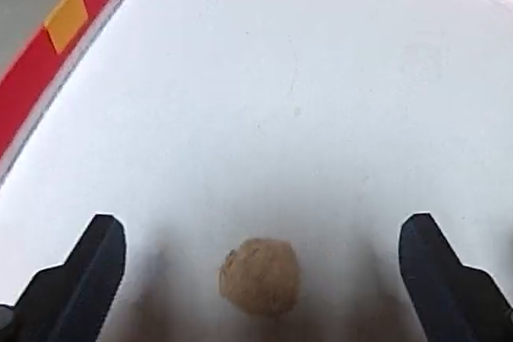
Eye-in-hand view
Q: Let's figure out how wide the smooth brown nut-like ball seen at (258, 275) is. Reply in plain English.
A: My estimate is 0.9 inches.
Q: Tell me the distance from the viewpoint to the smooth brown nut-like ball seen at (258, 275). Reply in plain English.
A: The depth is 5.1 inches.
